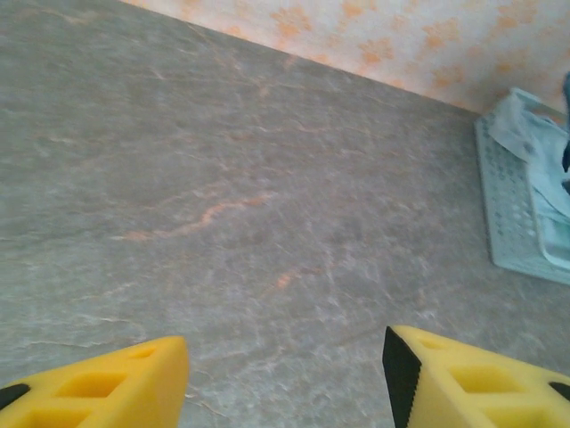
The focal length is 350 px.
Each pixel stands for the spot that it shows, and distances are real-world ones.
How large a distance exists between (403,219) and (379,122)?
0.159m

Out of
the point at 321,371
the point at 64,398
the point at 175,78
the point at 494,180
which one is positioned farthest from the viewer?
the point at 494,180

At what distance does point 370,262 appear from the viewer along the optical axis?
449 mm

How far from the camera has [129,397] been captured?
62mm

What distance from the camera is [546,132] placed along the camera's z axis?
0.576m

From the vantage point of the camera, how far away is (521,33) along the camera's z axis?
0.507m

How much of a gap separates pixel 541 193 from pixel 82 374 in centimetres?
68.0

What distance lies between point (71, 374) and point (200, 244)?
0.313 metres

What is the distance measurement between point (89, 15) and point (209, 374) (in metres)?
0.441

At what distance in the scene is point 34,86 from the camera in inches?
14.69

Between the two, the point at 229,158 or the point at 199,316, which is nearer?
the point at 199,316

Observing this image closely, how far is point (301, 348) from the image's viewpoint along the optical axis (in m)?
0.380

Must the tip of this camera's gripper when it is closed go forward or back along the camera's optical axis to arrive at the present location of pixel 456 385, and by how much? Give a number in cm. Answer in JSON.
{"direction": "back", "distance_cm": 3.2}

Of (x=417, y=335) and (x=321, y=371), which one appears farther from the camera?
(x=321, y=371)

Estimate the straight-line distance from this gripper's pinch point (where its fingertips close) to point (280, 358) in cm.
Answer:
29.9

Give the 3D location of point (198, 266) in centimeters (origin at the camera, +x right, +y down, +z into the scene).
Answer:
(-8.7, 5.4, 37.1)

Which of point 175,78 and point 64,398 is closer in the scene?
point 64,398

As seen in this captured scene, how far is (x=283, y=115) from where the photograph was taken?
480mm

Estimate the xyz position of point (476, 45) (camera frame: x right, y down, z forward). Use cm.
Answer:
(29.7, -25.7, 52.5)

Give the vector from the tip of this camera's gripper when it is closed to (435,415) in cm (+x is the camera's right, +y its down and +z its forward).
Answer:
(2.7, 0.3, -2.9)

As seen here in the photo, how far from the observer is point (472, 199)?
22.03 inches

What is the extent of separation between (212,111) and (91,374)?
40.8 cm

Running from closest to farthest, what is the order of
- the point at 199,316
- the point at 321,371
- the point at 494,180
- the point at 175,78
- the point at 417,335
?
the point at 417,335 → the point at 199,316 → the point at 321,371 → the point at 175,78 → the point at 494,180

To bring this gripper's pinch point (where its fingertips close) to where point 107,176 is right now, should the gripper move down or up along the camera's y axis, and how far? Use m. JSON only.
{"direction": "up", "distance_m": 0.076}

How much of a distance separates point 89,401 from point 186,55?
47.3cm

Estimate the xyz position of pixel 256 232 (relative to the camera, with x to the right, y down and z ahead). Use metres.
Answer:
(-0.029, 0.020, 0.408)

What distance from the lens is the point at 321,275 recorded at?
16.45 inches
